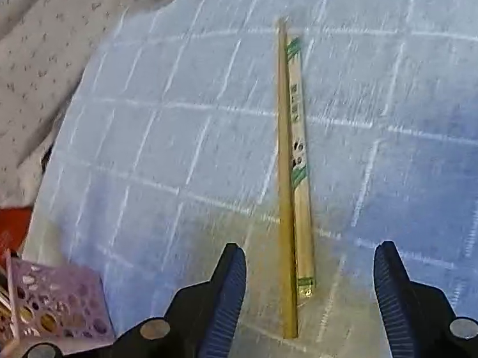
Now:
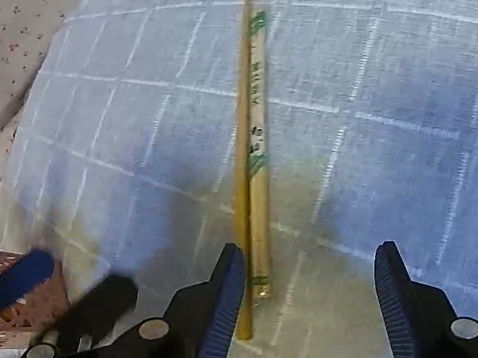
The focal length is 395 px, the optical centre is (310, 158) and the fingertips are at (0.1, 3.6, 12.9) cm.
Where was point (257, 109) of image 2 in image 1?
[298, 127]
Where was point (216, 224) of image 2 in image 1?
[261, 233]
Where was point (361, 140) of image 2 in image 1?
[394, 151]
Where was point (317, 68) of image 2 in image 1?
[351, 88]
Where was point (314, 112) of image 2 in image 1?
[350, 128]
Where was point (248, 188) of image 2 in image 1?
[292, 198]
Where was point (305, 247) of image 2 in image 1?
[346, 249]
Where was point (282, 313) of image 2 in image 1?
[326, 311]
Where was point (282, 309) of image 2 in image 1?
[326, 307]
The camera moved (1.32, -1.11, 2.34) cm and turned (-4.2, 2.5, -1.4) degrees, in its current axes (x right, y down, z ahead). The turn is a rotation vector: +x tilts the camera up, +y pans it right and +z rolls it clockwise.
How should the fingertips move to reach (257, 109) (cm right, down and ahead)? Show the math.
Match in image 1: (298, 127)
Lens distortion: small
With the camera's turn undone = (298, 127) rotated by (4.2, -2.5, 1.4) degrees = (282, 97)
Shift in x = 282 - 257 = 25 px
Pixels from centre = 282 - 310 = -28 px
Depth = (focal length · move right - pixels from centre · move ahead) / shift = (395 · 1.32 - (-28) · 2.34) / 25 = (521.4 - (-65.52)) / 25 = 586.92 / 25 = 23.5 cm
Right of the camera = (x - centre x) · depth / focal length = (257 - 310) · 23.5 / 395 = -3.2 cm
Down from the camera = (y - centre y) · depth / focal length = (109 - 158) · 23.5 / 395 = -2.9 cm
From the fingertips = (right, down, depth) - fingertips = (-3.2, -2.9, 23.5) - (0.1, 3.6, 12.9) = (-3.3, -6.5, 10.6) cm
Between the fingers? no
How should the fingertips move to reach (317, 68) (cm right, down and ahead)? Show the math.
Match in image 1: (351, 88)
Lens distortion: too large to triangulate
Depth by eye ≈ 23.6 cm
Right of the camera = (x - centre x) · depth / focal length = (317 - 310) · 23.6 / 395 = 0.4 cm
Down from the camera = (y - centre y) · depth / focal length = (68 - 158) · 23.6 / 395 = -5.4 cm
From the fingertips = (right, down, depth) - fingertips = (0.4, -5.4, 23.6) - (0.1, 3.6, 12.9) = (0.3, -9.0, 10.7) cm
Between the fingers? no
